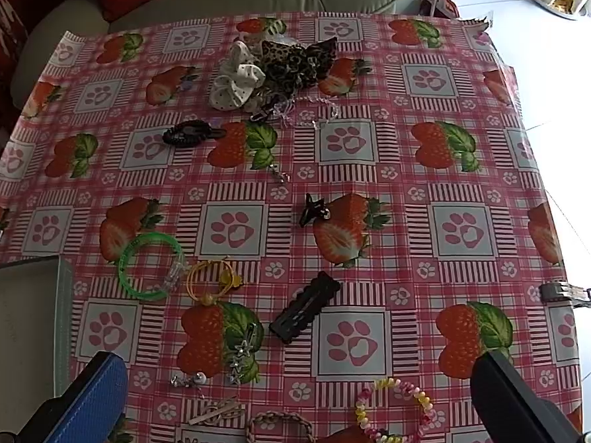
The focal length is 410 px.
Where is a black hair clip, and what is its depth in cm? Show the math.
Position in the image: (305, 307)
Edge pixels: (277, 338), (331, 277)
Apparent span = √((331 - 277)² + (338 - 277)²) = 81 px
True span ≈ 8.1 cm
Distance = focal length · true span / apparent span = 410 · 8.1 / 81 = 41.0 cm
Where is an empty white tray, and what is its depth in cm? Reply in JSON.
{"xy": [1, 338], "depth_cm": 38.9}
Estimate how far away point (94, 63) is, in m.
0.613
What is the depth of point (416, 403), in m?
0.349
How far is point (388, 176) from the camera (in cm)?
46.5
